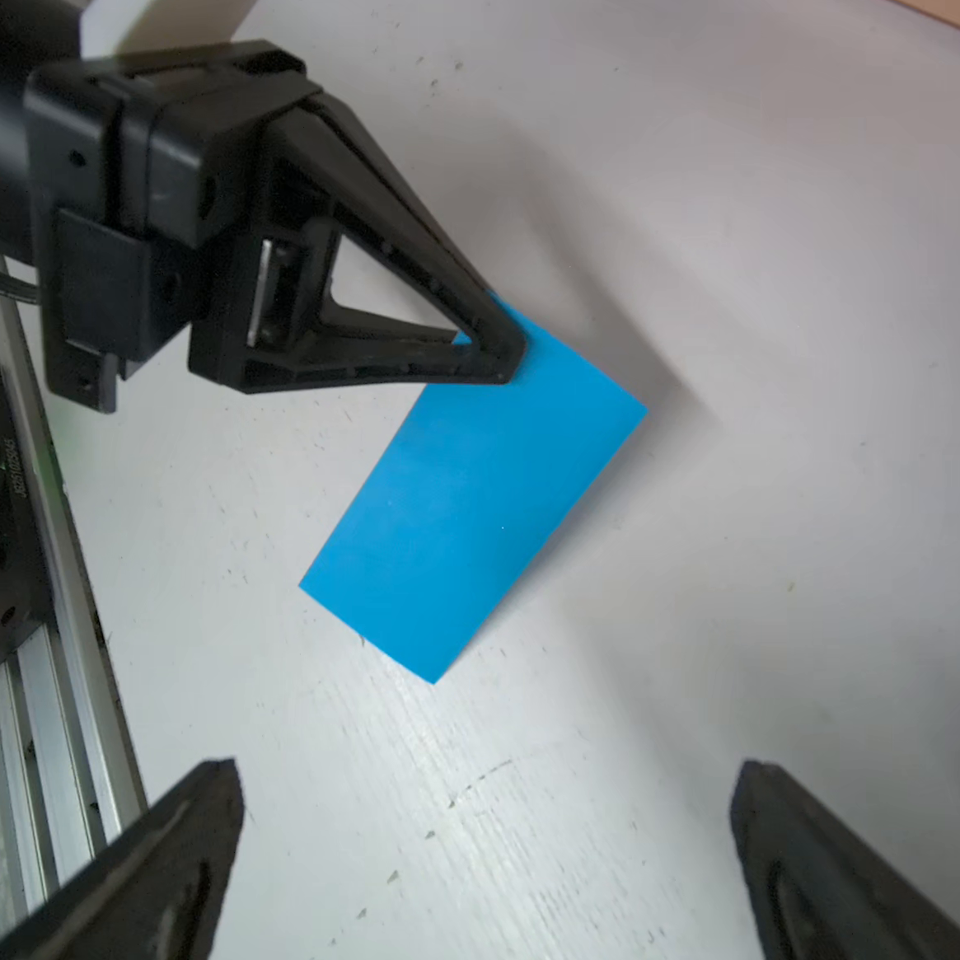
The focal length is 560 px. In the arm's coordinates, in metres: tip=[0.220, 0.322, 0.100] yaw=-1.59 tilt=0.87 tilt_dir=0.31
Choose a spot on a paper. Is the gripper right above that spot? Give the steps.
Paper: at (468, 507)
Spot straight below the gripper: (583, 746)
Offset right in the picture ~ -0.027 m
Offset up in the picture ~ 0.067 m
Picture right, in the arm's axes = (cos(yaw), sin(yaw)) = (cos(-1.59), sin(-1.59)) = (-0.019, -1.000)
Picture up, in the arm's axes = (-sin(yaw), cos(yaw)) = (1.000, -0.019)
Move = offset right * picture right + offset up * picture up = -0.027 * (-0.019, -1.000) + 0.067 * (1.000, -0.019) = (0.068, 0.026) m
New position = tip + move = (0.220, 0.322) + (0.068, 0.026) = (0.288, 0.348) m
Distance to move = sqrt(0.068**2 + 0.026**2) = 0.073 m
Lined up (within 0.02 m)? 0.073 >= 0.02, so no
